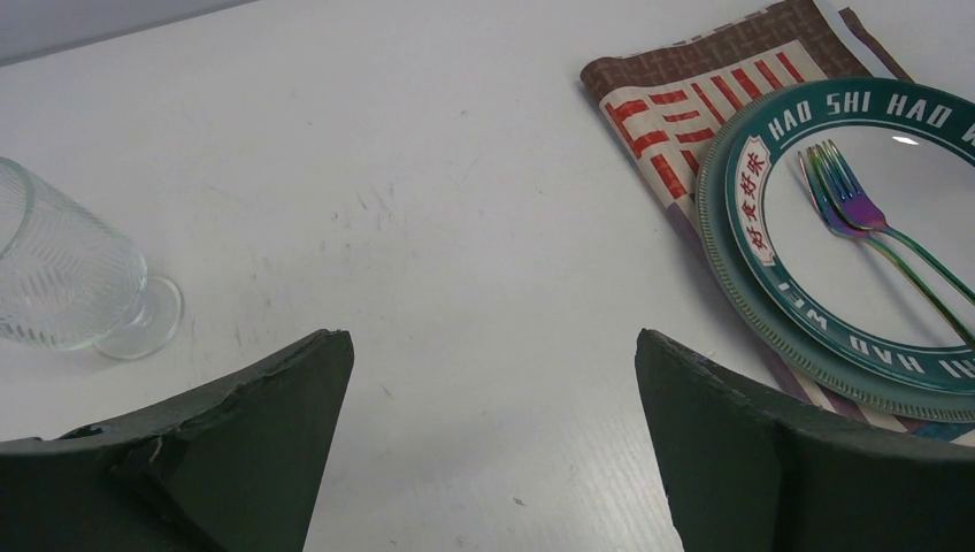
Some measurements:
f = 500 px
(1) What's nearer the fingertips, the plate @ (898,125) or the placemat @ (668,92)?
Solution: placemat
